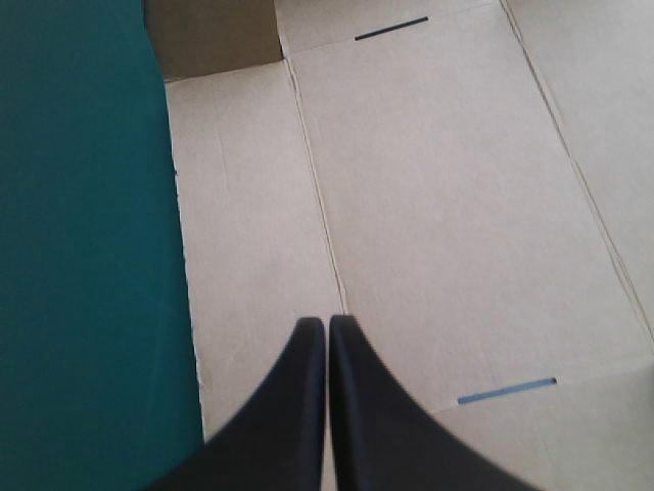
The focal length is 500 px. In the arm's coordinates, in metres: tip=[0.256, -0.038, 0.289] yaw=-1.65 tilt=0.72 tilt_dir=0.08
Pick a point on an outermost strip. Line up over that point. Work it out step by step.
Outermost strip: pixel (246, 205)
Going straight down, the gripper lands at: (374, 383)
Offset right in the image ≈ -0.082 m
Offset up in the image ≈ 0.121 m
Image right, in the arm's axes = (cos(yaw), sin(yaw)) = (cos(-1.65), sin(-1.65)) = (-0.079, -0.997)
Image up, in the arm's axes = (-sin(yaw), cos(yaw)) = (0.997, -0.079)
Move = offset right × image right + offset up × image up = -0.082 × (-0.079, -0.997) + 0.121 × (0.997, -0.079) = (0.127, 0.072) m
Target = tip + move = (0.256, -0.038) + (0.127, 0.072) = (0.383, 0.034) m
Length of the move = √(0.127² + 0.072²) = 0.146 m
Lined up already (within 0.02 m)? 0.146 ≥ 0.02, so no
